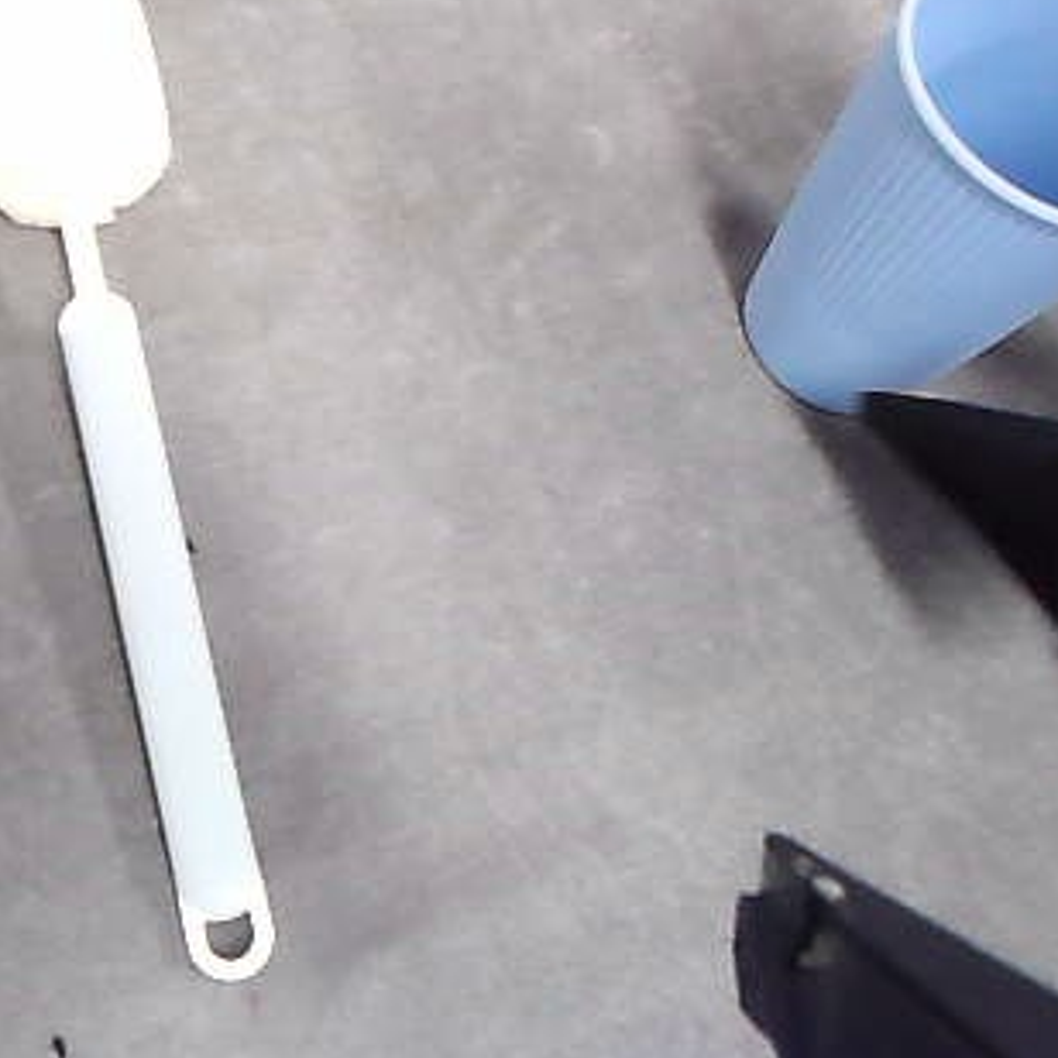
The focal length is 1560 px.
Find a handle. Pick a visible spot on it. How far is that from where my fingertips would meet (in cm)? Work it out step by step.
Where the fingertips would meet: pixel (361, 954), depth: about 12.3 cm
Handle: pixel (228, 922), depth: about 35.0 cm
Ahead = object depth - fingertip depth = 35.0 - 12.3 = 22.7 cm
Right of the fingertips: about -2.8 cm
Down from the fingertips: about 4.8 cm
Distance = sqrt(ahead^2 + right^2 + down^2) = sqrt(22.7^2 + (-2.8)^2 + 4.8^2) = 23.4 cm
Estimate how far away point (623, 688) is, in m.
0.398
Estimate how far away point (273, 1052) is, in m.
0.342
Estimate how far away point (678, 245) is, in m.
0.464
